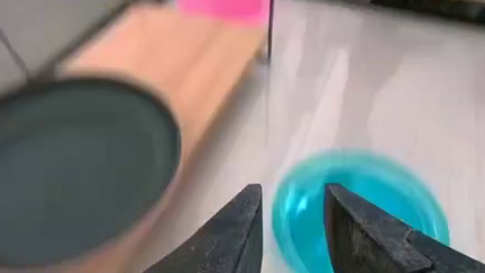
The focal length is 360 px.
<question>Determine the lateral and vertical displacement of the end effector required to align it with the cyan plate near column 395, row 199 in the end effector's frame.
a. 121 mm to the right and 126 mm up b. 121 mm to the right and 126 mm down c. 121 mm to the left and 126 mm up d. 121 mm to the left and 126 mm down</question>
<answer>b</answer>
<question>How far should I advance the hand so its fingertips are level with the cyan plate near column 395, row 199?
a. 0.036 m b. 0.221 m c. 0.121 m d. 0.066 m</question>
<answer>b</answer>
